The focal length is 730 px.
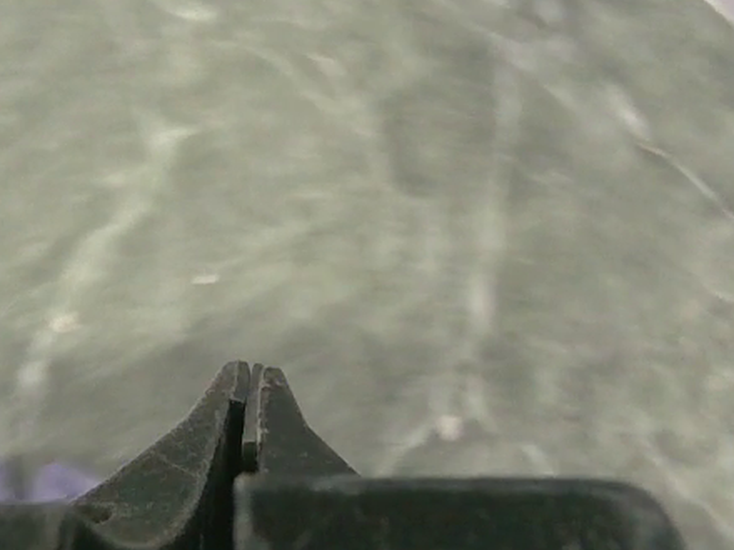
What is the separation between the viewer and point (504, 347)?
1.072 ft

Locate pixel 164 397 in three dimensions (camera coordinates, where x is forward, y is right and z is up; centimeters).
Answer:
(33.9, -9.8, -5.9)

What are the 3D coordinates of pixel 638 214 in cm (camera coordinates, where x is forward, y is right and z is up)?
(33.1, 11.6, 2.6)

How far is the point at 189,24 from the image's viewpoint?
372 mm

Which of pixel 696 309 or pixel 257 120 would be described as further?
pixel 257 120

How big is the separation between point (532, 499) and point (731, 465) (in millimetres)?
315

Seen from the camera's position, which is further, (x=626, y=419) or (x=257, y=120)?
(x=257, y=120)

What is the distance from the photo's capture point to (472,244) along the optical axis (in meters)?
0.336

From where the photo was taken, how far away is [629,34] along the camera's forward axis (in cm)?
34.6

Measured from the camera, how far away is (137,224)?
0.356 m

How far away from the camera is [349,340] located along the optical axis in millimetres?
334

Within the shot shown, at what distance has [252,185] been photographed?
0.353 metres

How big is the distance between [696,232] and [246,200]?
0.661 feet

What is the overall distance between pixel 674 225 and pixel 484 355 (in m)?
0.098

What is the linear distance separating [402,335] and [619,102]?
0.143 metres

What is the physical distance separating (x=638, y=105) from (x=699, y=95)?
0.084 feet

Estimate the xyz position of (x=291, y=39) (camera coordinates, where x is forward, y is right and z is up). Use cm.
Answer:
(36.4, -3.9, 11.8)

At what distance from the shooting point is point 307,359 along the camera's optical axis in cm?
33.5

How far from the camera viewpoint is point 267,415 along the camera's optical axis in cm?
11.0

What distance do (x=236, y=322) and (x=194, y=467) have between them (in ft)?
0.844
